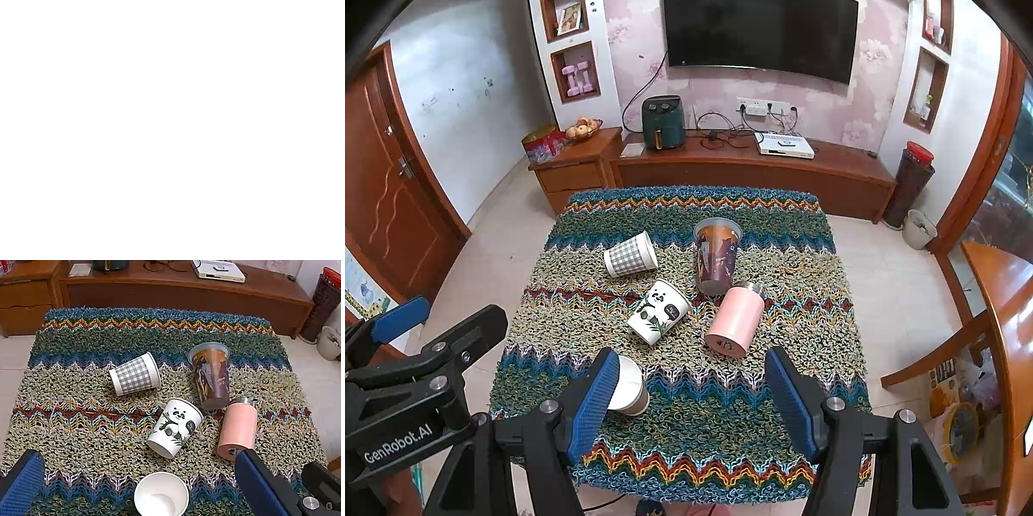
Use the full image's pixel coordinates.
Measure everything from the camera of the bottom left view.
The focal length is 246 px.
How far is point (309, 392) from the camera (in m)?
1.353
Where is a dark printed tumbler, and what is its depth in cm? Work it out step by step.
Pixel: (210, 374)
Opposite edges: (204, 342), (223, 408)
Size in the image = sqrt((223 - 204)^2 + (408 - 342)^2) = 69 px
Physical size ≈ 13.3 cm
Distance = focal length * physical size / size in the image = 246 * 13.3 / 69 = 47.4 cm
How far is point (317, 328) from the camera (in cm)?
153.3
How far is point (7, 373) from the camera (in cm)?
133.3
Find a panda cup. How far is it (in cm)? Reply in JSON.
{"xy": [175, 427], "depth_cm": 38.1}
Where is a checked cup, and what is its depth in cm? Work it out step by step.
Pixel: (135, 373)
Opposite edges: (112, 383), (157, 368)
Size in the image = sqrt((157 - 112)^2 + (383 - 368)^2) = 47 px
Physical size ≈ 8.6 cm
Distance = focal length * physical size / size in the image = 246 * 8.6 / 47 = 45.0 cm
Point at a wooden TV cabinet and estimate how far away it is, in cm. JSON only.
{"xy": [176, 289], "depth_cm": 138.2}
